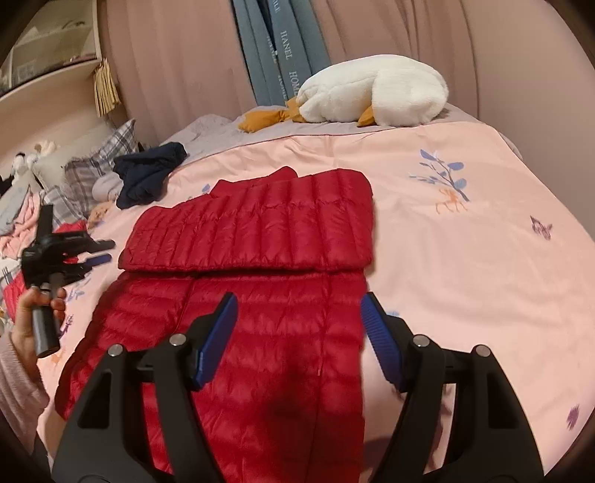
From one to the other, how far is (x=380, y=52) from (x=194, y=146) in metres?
1.052

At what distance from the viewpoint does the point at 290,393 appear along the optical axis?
148 mm

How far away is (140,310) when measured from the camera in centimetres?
24.1

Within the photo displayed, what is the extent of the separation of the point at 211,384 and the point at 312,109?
2.349 feet

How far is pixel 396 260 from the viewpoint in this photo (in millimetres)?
255

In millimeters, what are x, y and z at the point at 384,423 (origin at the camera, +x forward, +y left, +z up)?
(123, -66, -144)

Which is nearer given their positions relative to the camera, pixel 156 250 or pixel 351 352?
pixel 351 352

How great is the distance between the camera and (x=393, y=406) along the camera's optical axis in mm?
133

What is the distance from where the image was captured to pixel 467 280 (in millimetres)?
199

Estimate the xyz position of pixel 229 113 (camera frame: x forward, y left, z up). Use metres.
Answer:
(1.210, 0.420, 0.753)

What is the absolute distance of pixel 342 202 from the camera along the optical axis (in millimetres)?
282

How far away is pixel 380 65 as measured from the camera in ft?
1.582

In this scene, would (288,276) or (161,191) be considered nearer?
(288,276)

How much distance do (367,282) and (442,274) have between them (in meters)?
0.088

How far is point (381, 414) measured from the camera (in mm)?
130

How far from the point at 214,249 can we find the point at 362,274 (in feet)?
0.587

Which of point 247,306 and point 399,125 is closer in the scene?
point 247,306

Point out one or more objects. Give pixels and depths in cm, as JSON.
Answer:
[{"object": "dark navy garment", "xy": [149, 175], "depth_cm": 62.6}, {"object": "pink bedspread", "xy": [465, 260], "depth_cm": 21.9}, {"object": "white plush goose", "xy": [372, 97], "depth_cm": 49.8}]
